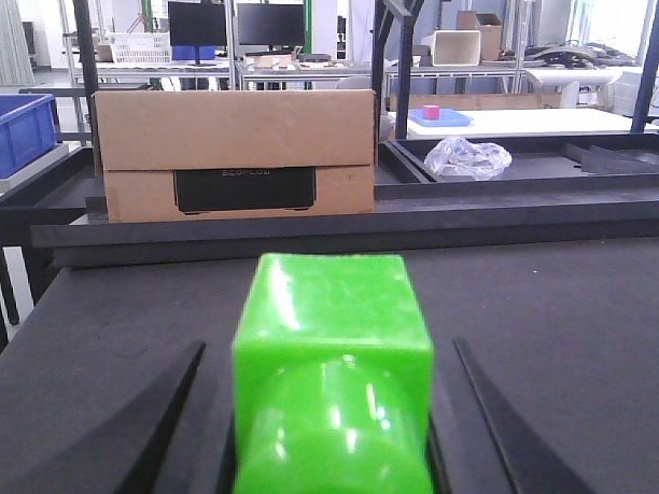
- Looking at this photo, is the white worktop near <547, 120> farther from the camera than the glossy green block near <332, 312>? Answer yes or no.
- yes
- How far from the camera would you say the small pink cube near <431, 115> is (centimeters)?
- Looks like 217.8 cm.
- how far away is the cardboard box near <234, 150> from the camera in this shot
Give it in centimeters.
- The camera is 85.7 cm from the cardboard box near <234, 150>.
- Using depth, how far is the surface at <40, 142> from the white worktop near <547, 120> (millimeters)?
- About 1887 mm.
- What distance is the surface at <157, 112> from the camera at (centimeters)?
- I'd say 81.9 cm.
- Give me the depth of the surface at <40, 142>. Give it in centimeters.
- The depth is 149.5 cm.
